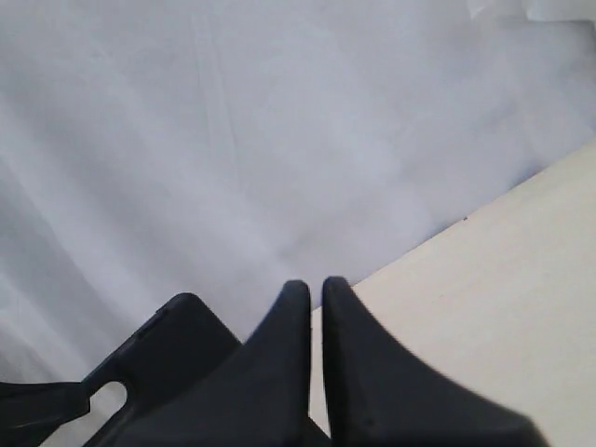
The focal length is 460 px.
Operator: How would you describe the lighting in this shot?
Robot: Soft and fairly even
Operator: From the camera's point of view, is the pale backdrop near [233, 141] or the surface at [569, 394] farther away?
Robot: the pale backdrop near [233, 141]
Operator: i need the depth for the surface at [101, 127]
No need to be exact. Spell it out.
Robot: six hundred eighty-three millimetres
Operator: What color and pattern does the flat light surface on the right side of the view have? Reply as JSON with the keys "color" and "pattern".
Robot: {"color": "cream", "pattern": "plain"}
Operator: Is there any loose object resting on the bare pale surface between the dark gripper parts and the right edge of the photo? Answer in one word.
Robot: No
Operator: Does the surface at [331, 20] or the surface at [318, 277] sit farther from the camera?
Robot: the surface at [318, 277]
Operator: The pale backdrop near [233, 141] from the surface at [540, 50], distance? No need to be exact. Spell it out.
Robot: four hundred sixty-two millimetres
